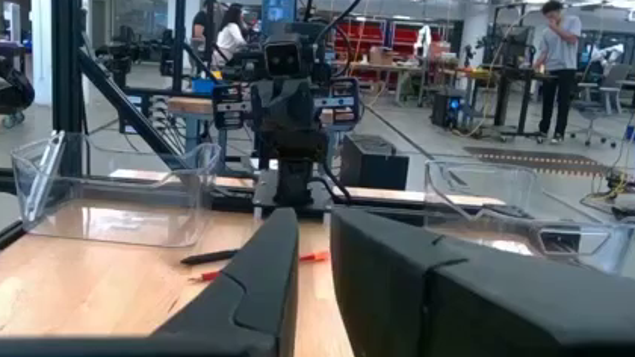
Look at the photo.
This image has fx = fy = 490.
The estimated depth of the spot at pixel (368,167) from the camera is 8 ft.
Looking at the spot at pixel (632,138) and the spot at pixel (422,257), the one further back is the spot at pixel (632,138).
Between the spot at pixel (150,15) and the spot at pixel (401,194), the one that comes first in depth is the spot at pixel (401,194).
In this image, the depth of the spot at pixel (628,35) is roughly 17 ft.
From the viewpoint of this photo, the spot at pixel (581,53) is 17 ft away.
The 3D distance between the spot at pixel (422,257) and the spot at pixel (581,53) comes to 19 ft.
